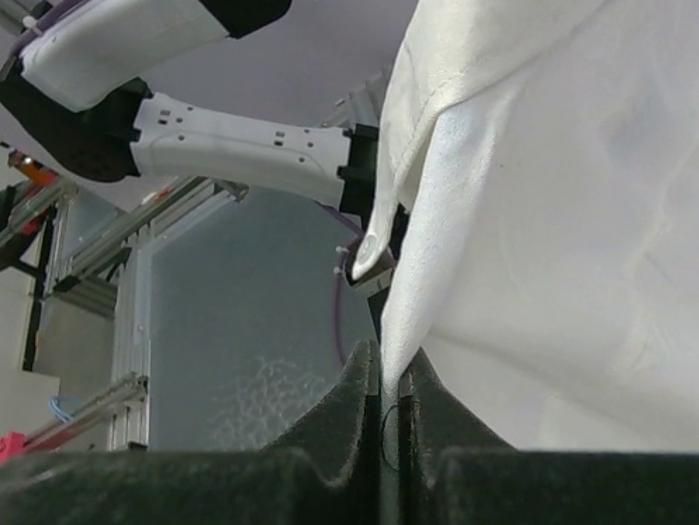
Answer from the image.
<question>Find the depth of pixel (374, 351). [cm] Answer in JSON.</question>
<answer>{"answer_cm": 13.2}</answer>
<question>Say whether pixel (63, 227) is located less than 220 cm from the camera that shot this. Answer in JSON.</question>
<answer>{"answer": true}</answer>
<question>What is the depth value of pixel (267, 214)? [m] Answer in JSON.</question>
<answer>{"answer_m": 0.834}</answer>
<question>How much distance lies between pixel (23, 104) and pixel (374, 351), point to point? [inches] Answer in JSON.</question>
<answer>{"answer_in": 17.7}</answer>
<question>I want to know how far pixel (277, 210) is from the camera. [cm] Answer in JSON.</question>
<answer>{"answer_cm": 82.3}</answer>
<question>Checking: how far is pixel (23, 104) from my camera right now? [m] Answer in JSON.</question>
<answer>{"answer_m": 0.465}</answer>
